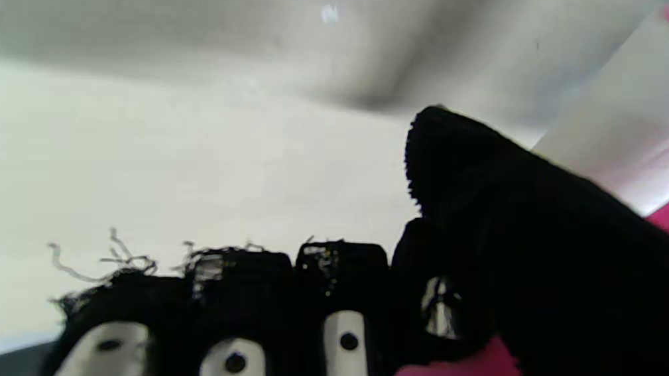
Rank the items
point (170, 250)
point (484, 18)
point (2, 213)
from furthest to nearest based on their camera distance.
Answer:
point (170, 250) → point (2, 213) → point (484, 18)

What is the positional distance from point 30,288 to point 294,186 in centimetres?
19.6

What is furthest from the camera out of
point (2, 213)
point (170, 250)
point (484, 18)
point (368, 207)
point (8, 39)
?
point (368, 207)

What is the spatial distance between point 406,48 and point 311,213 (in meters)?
0.138

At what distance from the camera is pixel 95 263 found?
0.776 ft

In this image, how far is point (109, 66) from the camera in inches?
4.81

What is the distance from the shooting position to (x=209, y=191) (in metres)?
0.200

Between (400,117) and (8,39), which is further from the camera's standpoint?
(400,117)

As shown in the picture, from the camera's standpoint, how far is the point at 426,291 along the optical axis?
3.11 inches

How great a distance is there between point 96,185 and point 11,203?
0.125ft

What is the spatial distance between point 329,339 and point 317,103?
0.116 m

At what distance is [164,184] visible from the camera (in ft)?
0.602

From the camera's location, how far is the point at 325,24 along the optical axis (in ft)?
0.431

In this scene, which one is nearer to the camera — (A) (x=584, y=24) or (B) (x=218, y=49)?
(B) (x=218, y=49)

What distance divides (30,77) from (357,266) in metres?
0.121

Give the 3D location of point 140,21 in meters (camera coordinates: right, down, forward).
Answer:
(-0.059, -0.050, 0.113)

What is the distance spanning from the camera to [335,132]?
0.610ft

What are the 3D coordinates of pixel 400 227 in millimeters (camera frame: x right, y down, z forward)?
(61, 37, 333)

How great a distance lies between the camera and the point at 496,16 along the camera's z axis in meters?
0.149

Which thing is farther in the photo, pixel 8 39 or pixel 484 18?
pixel 484 18

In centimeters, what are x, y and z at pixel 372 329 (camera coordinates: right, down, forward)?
(0.8, 2.9, 7.3)

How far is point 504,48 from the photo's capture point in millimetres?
165

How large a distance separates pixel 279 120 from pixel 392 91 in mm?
54
